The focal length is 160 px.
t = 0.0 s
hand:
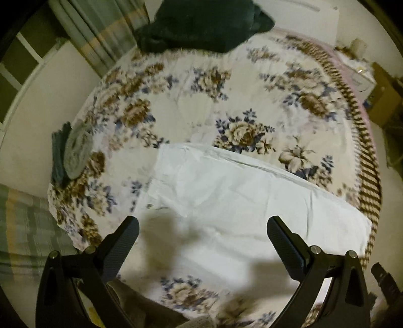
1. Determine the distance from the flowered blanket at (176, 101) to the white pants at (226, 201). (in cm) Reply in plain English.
As the crow flies, the flowered blanket at (176, 101) to the white pants at (226, 201) is 45 cm.
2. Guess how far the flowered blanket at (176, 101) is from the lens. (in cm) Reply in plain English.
The camera depth at the flowered blanket at (176, 101) is 59 cm.
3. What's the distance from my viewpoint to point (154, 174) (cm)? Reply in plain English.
Judging by eye, point (154, 174) is 50 cm from the camera.
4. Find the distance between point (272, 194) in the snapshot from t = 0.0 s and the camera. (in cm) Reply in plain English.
Relative to the camera, point (272, 194) in the snapshot from t = 0.0 s sits at a depth of 41 cm.
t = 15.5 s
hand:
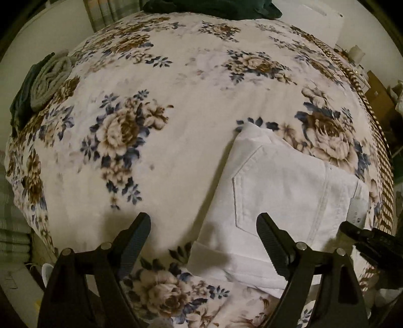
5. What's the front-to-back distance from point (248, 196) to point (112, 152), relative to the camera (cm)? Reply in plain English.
Behind point (248, 196), at a greater camera distance, sits point (112, 152), by 4 cm.
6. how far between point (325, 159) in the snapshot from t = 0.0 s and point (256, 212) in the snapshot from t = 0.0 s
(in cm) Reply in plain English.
Straight-line distance, point (325, 159) in the snapshot from t = 0.0 s to point (256, 212) in the snapshot from t = 0.0 s: 31 cm.
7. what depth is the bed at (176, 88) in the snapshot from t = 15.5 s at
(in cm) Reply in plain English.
The camera sees the bed at (176, 88) in the snapshot from t = 15.5 s at a depth of 29 cm.
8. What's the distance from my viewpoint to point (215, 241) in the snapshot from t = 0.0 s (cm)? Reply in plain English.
In camera coordinates, point (215, 241) in the snapshot from t = 0.0 s has a depth of 41 cm.
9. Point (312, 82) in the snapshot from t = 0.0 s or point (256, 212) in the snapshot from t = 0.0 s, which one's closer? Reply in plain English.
The nearer to the camera, of point (256, 212) in the snapshot from t = 0.0 s and point (312, 82) in the snapshot from t = 0.0 s, is point (256, 212) in the snapshot from t = 0.0 s.
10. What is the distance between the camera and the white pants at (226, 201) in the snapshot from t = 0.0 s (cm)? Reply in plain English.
The picture puts the white pants at (226, 201) in the snapshot from t = 0.0 s at a depth of 43 cm.
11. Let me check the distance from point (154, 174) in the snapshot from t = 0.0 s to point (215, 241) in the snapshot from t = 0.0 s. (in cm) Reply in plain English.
The distance from point (154, 174) in the snapshot from t = 0.0 s to point (215, 241) in the snapshot from t = 0.0 s is 29 cm.
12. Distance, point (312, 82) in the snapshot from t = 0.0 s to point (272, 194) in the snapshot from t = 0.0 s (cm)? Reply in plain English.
Straight-line distance, point (312, 82) in the snapshot from t = 0.0 s to point (272, 194) in the snapshot from t = 0.0 s: 60 cm.
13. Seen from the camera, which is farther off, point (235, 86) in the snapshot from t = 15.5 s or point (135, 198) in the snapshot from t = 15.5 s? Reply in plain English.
Out of point (235, 86) in the snapshot from t = 15.5 s and point (135, 198) in the snapshot from t = 15.5 s, the one further from the camera is point (235, 86) in the snapshot from t = 15.5 s.
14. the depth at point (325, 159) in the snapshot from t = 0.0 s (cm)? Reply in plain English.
The camera's distance to point (325, 159) in the snapshot from t = 0.0 s comes out to 40 cm.
